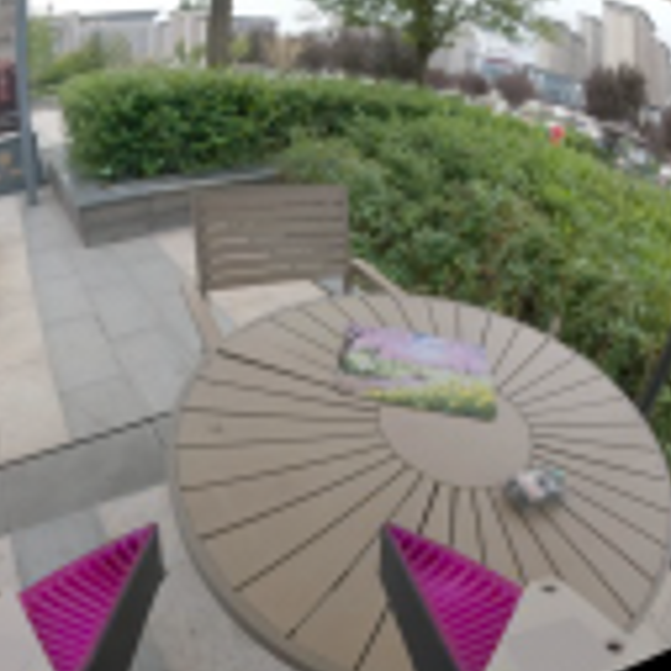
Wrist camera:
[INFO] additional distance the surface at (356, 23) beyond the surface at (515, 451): 4.49 meters
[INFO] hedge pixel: (478, 166)
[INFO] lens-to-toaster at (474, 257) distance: not in view
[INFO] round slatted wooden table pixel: (346, 483)
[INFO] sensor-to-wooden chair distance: 1.39 meters
